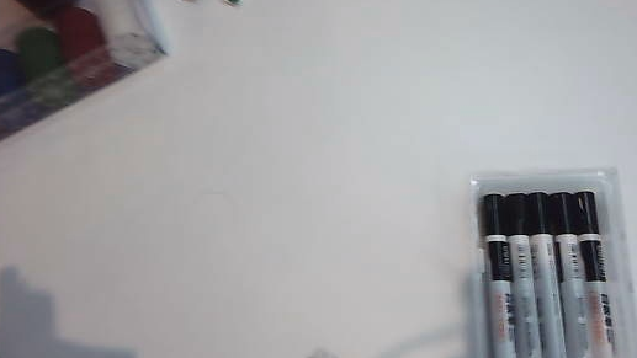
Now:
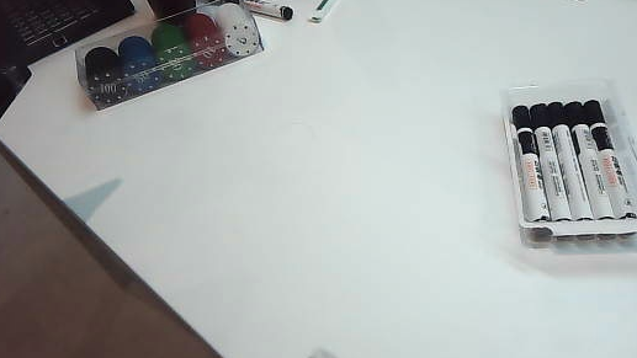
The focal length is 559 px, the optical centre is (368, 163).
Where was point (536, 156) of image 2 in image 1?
[508, 285]
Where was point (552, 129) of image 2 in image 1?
[531, 239]
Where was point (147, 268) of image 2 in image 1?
out of view
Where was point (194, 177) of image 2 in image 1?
[90, 280]
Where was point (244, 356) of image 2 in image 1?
out of view
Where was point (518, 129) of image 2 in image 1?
[488, 236]
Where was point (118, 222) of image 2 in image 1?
[9, 347]
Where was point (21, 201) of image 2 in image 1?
out of view
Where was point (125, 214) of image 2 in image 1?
[15, 335]
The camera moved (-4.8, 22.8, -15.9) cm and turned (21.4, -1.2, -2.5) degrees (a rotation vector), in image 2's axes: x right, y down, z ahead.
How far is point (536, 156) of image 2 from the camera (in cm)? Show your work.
Same point in image 1: (508, 285)
Lens distortion: small
Without the rotation = (508, 285) rotated by (-21.4, 1.2, 2.5) degrees = (535, 546)
Disparity in y = 546 - 156 = 390 px
Pixels from centre = 546 - 163 = 383 px
Depth = (focal length * move down - pixels from centre * move ahead) / disparity = (559 * 22.8 - 383 * (-15.9)) / 390 = (12745.2 - (-6089.7)) / 390 = 18834.9 / 390 = 48.3 cm
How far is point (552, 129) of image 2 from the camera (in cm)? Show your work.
Same point in image 1: (531, 239)
Lens distortion: small
Without the rotation = (531, 239) rotated by (-21.4, 1.2, 2.5) degrees = (558, 485)
Disparity in y = 485 - 129 = 356 px
Pixels from centre = 485 - 163 = 322 px
Depth = (focal length * move down - pixels from centre * move ahead) / disparity = (559 * 22.8 - 322 * (-15.9)) / 356 = (12745.2 - (-5119.8)) / 356 = 17865 / 356 = 50.2 cm
